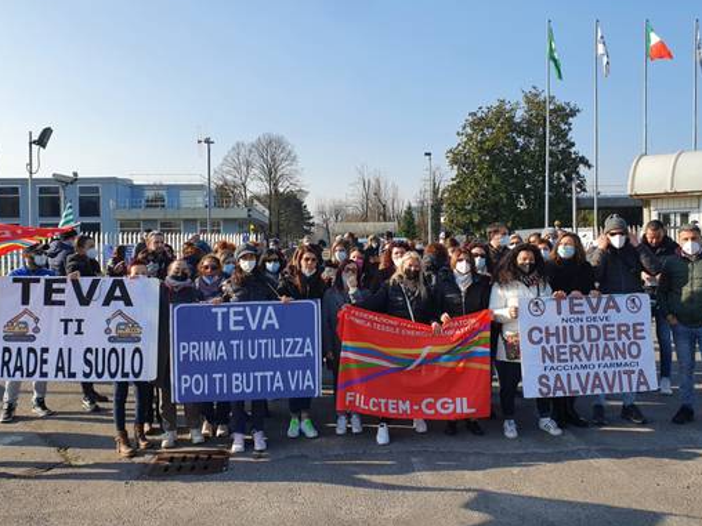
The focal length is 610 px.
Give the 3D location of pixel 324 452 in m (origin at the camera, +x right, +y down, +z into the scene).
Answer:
(-0.25, 1.76, 5.74)

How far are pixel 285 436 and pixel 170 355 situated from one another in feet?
4.62

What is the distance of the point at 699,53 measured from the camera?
1235 inches

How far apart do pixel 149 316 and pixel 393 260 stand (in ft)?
10.8

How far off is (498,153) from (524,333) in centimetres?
2971

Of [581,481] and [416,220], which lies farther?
[416,220]

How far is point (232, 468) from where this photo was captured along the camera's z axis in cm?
532

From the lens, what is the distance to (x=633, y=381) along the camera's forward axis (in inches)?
251

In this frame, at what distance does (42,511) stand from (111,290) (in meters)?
2.24

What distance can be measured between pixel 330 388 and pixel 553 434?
122 inches

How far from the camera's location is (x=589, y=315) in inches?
250

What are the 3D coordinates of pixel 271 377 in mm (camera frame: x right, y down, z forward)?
(-786, 1134, 6076)

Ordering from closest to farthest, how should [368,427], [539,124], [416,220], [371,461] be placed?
[371,461] → [368,427] → [539,124] → [416,220]

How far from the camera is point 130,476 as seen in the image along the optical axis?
17.0 ft

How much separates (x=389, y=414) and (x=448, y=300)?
1.33m

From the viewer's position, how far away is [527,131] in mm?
34737

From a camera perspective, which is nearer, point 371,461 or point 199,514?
point 199,514

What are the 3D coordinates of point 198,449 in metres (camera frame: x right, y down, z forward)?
(-1.45, 1.77, 5.83)

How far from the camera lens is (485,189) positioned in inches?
1349

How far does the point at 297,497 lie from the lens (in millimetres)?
4722

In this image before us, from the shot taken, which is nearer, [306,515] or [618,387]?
[306,515]

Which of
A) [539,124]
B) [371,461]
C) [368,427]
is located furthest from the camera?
[539,124]

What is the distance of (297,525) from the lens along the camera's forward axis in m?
4.27
